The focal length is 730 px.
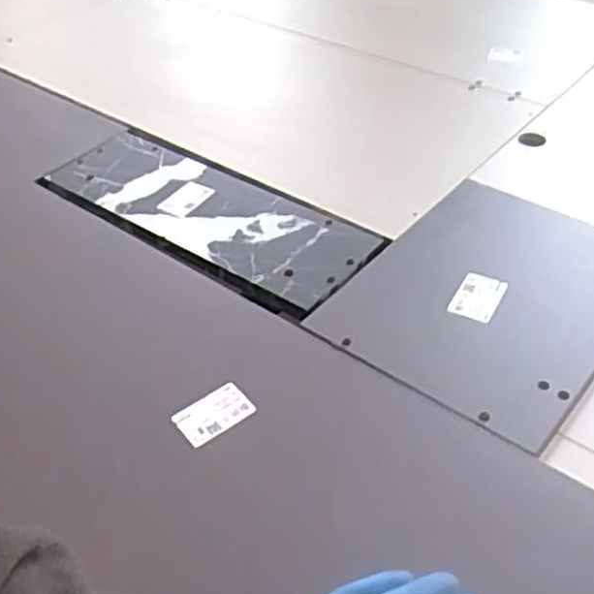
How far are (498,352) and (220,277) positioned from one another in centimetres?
29.0

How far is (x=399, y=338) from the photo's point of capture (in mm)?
672

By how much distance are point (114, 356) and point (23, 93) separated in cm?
54.6

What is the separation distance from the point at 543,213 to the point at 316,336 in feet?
1.062

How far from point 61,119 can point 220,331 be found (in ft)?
1.619

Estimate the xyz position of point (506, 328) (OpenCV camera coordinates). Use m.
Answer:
(0.194, 0.030, 0.674)

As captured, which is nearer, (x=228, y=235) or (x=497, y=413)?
(x=497, y=413)

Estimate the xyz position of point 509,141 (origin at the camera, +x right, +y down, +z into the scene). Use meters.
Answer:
(0.270, -0.197, 0.922)

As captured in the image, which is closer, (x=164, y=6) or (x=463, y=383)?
(x=463, y=383)

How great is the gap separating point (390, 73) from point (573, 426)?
649 millimetres

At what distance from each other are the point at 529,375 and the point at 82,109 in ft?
2.432

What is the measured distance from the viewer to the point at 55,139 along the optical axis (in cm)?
98.9

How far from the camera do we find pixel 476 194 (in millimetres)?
844

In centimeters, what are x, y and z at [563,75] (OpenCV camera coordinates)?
(38.8, -32.3, 105.2)

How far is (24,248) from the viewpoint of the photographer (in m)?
0.846

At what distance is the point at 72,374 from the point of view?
774mm

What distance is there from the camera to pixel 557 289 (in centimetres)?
71.0

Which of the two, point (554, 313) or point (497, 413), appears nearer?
point (497, 413)

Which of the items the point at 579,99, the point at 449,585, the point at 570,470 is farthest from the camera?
the point at 579,99

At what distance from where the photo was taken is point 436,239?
77.6cm

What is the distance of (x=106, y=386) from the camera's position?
754 mm

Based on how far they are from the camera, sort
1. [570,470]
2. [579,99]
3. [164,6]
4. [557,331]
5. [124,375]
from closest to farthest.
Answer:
[570,470] < [557,331] < [124,375] < [579,99] < [164,6]

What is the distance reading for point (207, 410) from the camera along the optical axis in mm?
620
